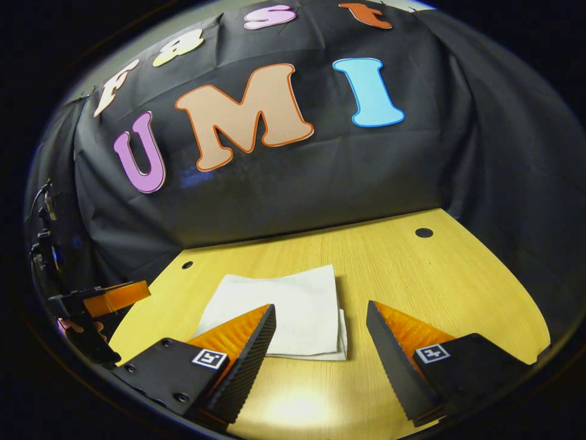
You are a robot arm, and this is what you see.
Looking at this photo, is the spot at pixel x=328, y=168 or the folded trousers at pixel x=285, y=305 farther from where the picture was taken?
The spot at pixel x=328, y=168
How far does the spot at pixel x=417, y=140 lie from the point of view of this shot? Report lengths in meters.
0.451 meters
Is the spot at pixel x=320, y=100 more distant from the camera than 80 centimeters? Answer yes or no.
No
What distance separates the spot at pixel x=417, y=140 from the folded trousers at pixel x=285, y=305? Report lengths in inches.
24.3 inches
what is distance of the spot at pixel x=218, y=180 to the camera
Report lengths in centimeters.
58.6 centimeters
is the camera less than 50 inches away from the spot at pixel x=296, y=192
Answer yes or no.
Yes
